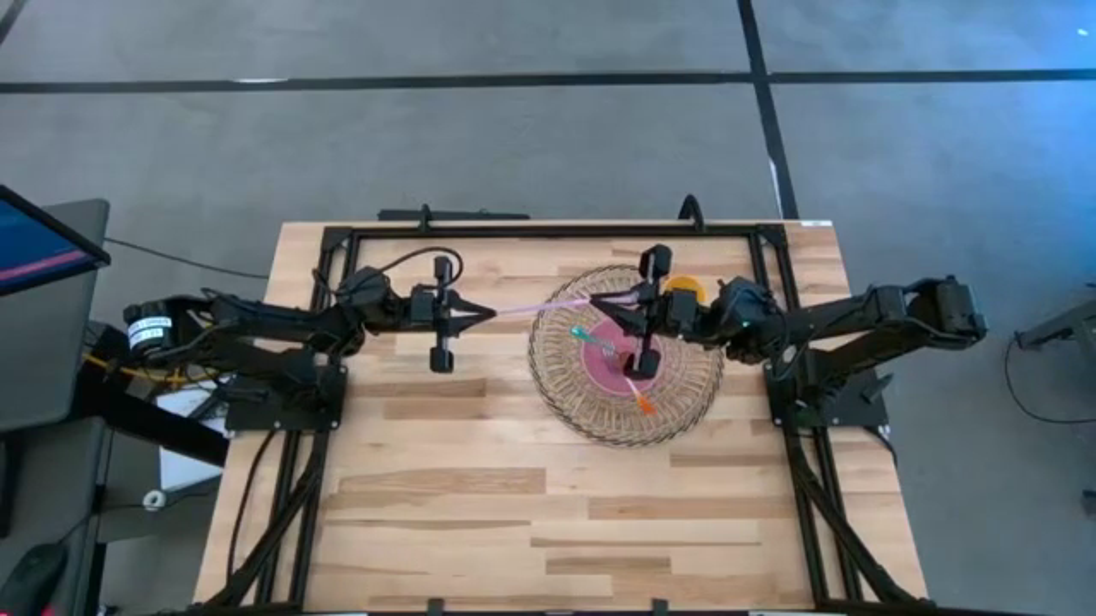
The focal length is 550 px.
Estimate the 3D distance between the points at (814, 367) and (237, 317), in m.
0.872
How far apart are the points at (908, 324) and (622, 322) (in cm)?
36.3
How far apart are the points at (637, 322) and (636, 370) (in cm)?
6.6
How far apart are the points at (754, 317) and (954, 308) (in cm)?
24.6
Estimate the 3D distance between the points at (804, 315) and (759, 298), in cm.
8.6
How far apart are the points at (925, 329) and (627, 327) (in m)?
0.373
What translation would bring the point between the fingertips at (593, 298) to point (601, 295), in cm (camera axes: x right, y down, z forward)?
1.2, -0.5, -0.3
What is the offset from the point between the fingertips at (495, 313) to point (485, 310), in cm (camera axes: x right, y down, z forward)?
-1.5, -0.5, -0.5
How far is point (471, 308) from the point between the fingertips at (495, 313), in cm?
3.8
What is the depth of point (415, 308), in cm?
78.1
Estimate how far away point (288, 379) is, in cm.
88.4
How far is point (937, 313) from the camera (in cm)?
69.6
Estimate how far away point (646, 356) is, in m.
0.735
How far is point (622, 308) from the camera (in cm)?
75.8
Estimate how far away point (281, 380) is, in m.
0.885
